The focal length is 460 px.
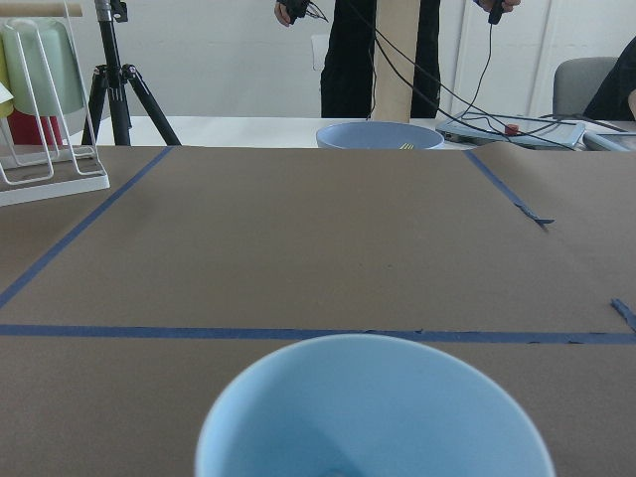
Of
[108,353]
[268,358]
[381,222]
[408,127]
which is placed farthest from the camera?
[408,127]

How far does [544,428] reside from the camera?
8.41 inches

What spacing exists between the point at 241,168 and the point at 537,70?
7.635 feet

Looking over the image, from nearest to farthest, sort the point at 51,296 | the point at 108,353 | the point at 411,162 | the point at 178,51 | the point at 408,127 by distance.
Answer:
the point at 108,353 → the point at 51,296 → the point at 411,162 → the point at 408,127 → the point at 178,51

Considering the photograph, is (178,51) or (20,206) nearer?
(20,206)

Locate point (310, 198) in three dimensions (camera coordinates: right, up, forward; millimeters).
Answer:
(-8, 43, 467)

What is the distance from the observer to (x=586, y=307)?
301mm

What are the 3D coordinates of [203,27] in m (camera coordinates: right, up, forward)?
(-0.556, 1.033, 2.230)

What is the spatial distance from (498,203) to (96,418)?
0.39 m

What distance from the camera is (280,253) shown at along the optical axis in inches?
14.23

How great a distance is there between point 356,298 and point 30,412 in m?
0.19

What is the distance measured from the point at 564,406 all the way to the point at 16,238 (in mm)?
409

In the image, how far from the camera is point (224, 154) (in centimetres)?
60.2

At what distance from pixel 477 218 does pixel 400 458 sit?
324 millimetres

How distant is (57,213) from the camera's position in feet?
1.40

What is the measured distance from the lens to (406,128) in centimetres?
78.7

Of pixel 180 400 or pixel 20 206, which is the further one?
pixel 20 206

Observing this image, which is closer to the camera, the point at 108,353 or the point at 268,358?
the point at 268,358

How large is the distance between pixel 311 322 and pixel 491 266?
151mm

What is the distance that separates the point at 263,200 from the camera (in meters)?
0.46

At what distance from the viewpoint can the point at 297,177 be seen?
0.53 meters

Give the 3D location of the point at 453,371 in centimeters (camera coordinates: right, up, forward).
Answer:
(3.8, -3.6, 12.9)

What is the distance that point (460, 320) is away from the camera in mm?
288
